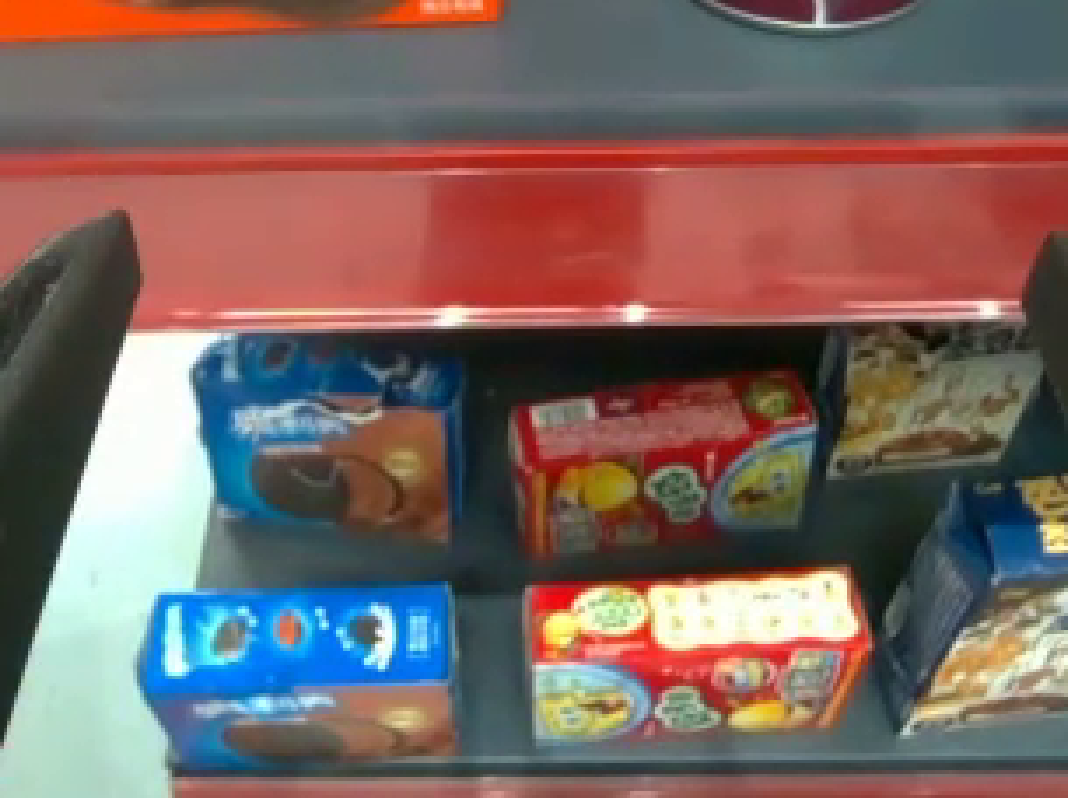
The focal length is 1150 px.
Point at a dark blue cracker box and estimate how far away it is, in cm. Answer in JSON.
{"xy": [292, 677], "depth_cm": 47.9}
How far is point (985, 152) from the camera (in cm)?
23.1
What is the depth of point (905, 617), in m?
0.51
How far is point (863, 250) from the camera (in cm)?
24.0
